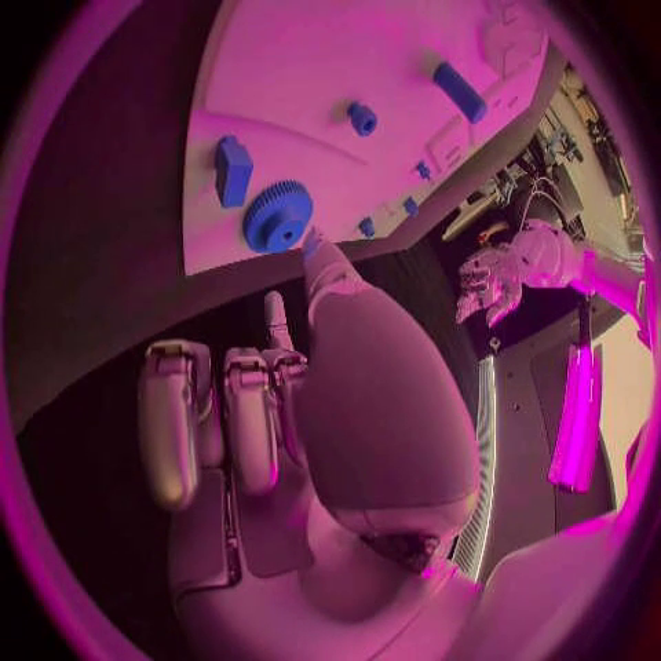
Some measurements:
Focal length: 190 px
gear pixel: (278, 215)
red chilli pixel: red chilli not visible
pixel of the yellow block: not visible
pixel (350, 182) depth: 15.6 centimeters
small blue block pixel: (232, 168)
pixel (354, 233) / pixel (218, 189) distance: 23.5 centimeters
